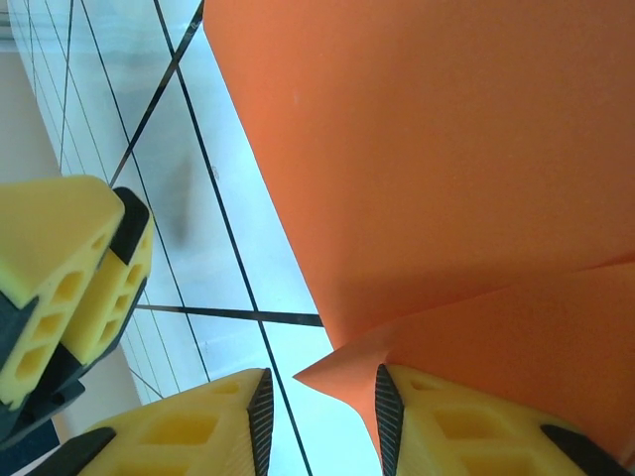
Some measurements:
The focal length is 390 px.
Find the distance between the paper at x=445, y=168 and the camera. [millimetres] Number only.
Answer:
69
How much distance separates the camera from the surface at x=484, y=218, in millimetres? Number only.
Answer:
66
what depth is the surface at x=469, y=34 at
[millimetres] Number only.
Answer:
59
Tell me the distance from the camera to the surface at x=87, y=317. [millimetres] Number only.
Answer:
139
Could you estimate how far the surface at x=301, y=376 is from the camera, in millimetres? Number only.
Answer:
120
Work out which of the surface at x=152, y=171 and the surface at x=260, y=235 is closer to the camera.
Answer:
surface at x=260, y=235
